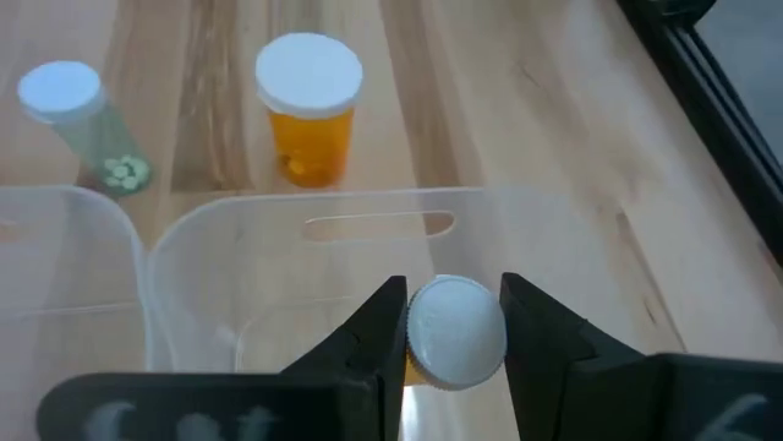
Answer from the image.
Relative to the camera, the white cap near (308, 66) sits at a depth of one hundred sixty-seven millimetres.
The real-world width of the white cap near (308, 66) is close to forty-four millimetres.
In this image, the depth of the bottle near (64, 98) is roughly one hundred forty-six millimetres.
